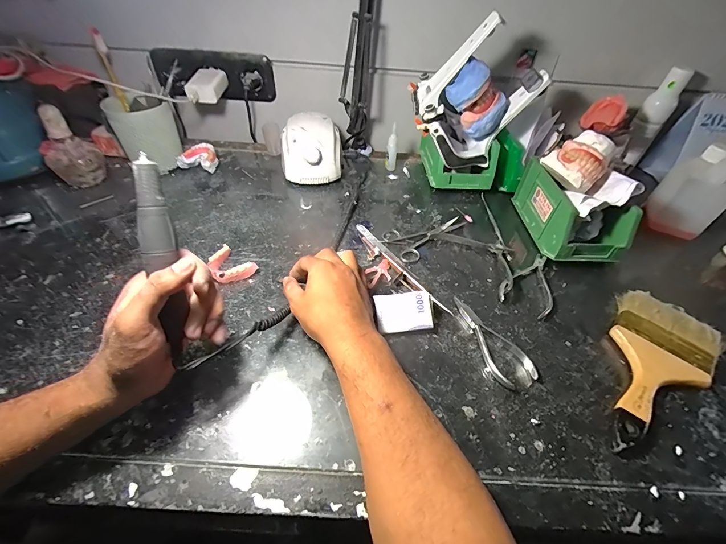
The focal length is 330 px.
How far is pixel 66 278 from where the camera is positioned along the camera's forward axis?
423 millimetres

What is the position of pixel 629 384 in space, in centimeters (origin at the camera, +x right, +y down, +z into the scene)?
(28.8, 12.1, 35.9)

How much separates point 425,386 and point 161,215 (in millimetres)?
293

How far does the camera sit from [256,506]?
0.272 metres

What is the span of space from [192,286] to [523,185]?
52.5 cm

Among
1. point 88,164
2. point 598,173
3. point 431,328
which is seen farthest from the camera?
point 88,164

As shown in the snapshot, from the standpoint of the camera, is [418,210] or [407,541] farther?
[418,210]

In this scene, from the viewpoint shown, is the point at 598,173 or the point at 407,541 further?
the point at 598,173

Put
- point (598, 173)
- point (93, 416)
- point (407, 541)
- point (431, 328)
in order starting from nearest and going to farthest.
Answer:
point (407, 541) → point (93, 416) → point (431, 328) → point (598, 173)

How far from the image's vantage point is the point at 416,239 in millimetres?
510

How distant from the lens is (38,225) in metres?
0.496

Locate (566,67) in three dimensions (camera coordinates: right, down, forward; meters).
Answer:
(0.376, -0.378, 0.615)

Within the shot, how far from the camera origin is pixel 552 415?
0.338 metres

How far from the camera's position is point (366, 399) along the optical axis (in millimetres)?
278

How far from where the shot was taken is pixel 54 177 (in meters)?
0.564

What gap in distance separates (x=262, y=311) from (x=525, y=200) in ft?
1.493

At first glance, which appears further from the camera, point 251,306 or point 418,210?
point 418,210

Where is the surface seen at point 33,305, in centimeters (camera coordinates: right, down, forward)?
(-38.7, 3.9, 39.2)

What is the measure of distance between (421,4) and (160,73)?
48.7 cm

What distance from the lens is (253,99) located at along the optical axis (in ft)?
2.114

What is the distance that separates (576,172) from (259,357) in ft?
1.581

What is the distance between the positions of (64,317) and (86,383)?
185mm

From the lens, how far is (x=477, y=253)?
0.500 m
